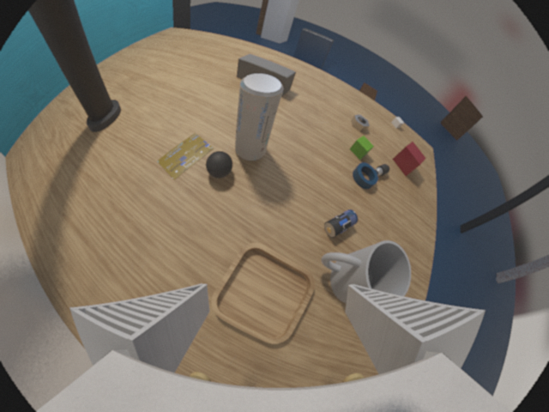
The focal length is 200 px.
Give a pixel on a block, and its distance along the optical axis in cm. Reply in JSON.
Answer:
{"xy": [361, 147], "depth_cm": 34.8}

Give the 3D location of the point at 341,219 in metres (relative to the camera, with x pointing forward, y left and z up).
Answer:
(0.275, -0.099, -0.020)

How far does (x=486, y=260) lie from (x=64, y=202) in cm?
315.9

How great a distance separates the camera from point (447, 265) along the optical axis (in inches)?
42.62

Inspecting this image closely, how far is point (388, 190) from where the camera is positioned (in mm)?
356

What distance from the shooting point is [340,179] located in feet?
1.11

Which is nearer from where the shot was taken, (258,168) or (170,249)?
(170,249)

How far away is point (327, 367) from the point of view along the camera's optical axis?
206 millimetres

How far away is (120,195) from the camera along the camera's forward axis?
9.56 inches

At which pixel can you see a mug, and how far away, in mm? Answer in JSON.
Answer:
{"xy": [381, 269], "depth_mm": 251}

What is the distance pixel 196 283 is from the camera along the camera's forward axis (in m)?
0.22

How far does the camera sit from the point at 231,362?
0.624 feet

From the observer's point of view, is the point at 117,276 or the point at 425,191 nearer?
the point at 117,276

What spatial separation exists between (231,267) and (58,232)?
0.32 meters

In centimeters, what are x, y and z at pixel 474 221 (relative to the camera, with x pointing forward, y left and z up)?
(112.0, -184.3, -14.6)

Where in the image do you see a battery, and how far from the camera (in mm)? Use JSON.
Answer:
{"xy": [340, 223], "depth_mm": 271}

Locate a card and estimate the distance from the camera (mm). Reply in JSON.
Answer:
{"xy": [184, 155], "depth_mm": 292}

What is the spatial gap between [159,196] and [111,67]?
23.48 inches

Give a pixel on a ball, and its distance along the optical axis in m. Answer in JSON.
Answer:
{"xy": [219, 164], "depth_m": 0.256}

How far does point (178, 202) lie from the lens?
0.856ft

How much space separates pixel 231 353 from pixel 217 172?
9.58 inches

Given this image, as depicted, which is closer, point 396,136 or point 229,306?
point 229,306

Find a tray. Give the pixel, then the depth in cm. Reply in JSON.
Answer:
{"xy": [263, 293], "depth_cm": 23.4}
